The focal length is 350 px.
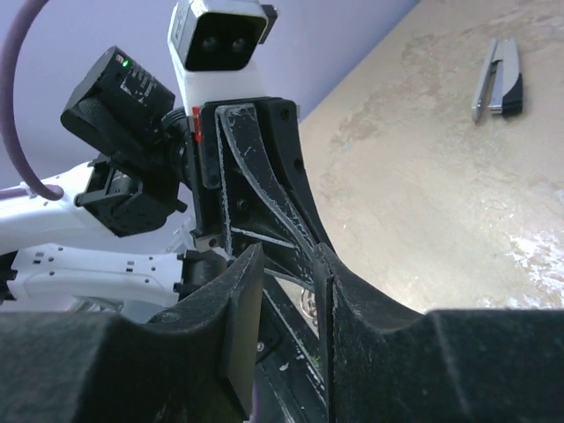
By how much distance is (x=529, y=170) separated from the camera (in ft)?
1.456

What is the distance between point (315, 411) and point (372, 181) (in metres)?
0.349

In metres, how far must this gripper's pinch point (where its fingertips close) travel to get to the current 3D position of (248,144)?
0.076

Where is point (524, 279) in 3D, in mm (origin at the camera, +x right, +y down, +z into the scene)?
(269, 72, 387)

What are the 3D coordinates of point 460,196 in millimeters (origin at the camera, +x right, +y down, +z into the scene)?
(240, -28, 478)

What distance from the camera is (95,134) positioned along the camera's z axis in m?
0.239

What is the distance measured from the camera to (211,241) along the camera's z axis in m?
0.232

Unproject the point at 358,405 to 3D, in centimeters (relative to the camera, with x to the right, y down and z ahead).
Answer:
(1.4, 3.8, 6.9)

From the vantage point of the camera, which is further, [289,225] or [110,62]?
[110,62]

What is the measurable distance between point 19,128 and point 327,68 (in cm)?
58.5

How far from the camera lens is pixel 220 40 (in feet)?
0.623

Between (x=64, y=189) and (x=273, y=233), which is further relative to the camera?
(x=64, y=189)

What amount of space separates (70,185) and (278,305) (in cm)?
34.0

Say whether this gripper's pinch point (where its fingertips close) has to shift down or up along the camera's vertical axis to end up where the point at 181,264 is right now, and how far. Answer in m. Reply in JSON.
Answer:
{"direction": "down", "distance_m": 0.051}

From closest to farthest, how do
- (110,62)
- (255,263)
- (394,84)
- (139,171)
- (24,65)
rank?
(255,263) → (110,62) → (139,171) → (24,65) → (394,84)

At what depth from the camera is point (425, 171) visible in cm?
52.8

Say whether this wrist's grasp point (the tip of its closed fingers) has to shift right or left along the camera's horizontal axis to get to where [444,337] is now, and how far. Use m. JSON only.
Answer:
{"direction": "right", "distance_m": 0.016}

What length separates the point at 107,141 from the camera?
0.794ft

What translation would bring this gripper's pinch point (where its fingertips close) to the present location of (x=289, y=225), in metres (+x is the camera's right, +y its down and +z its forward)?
(0.002, -0.011, 0.049)

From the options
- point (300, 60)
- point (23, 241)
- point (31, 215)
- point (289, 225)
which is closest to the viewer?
point (289, 225)

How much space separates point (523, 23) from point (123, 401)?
74.8 centimetres

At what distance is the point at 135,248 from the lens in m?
0.760

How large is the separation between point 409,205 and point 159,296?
1.235 ft

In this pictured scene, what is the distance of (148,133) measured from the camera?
0.248 meters

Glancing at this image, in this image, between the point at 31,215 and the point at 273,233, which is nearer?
the point at 273,233

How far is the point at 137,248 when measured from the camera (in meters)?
0.762

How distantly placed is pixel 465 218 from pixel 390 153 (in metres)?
0.175
